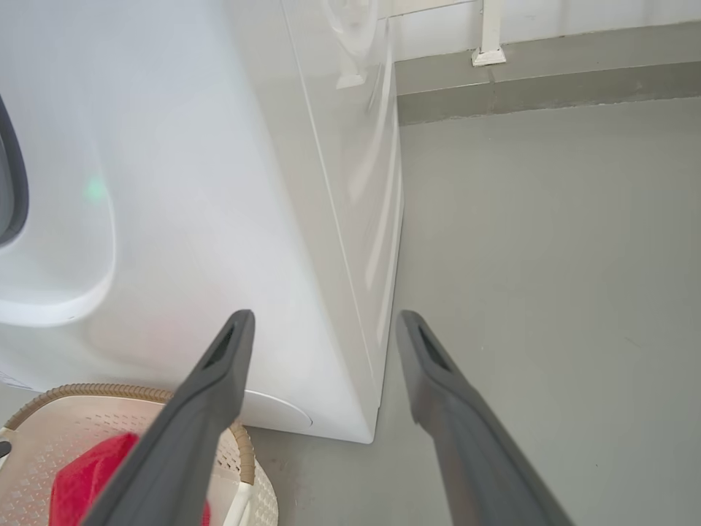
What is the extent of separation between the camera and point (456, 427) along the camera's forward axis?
0.070 meters

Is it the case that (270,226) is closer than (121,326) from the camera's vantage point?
Yes

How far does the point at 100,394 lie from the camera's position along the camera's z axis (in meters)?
0.342

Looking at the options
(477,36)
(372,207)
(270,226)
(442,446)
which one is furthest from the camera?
(477,36)

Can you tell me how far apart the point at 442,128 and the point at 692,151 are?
0.442m

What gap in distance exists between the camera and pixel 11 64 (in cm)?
13.8

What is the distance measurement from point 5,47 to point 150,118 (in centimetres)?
7.8

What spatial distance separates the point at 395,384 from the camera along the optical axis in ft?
1.462

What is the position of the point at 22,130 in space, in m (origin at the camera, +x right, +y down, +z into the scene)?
(-0.169, -0.069, 0.165)

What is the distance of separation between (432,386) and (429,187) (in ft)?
2.200

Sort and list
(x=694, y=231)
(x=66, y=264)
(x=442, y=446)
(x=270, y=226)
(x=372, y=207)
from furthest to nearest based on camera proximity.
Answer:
(x=694, y=231), (x=372, y=207), (x=66, y=264), (x=270, y=226), (x=442, y=446)

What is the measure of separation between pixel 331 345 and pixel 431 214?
18.58 inches

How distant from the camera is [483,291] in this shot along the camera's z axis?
52.5cm

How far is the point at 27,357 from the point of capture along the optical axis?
375mm

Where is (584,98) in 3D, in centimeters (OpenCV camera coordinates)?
(50.1, -35.2, 81.1)

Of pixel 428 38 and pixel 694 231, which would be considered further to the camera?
pixel 428 38

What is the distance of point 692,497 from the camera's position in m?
0.327

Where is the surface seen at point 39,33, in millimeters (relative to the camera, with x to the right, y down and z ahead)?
(-122, -91, 125)

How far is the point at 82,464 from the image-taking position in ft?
1.098

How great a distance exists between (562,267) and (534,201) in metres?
0.154

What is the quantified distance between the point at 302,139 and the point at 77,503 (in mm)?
400

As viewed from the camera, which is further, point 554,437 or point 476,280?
point 476,280

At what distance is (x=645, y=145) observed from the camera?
2.285 feet
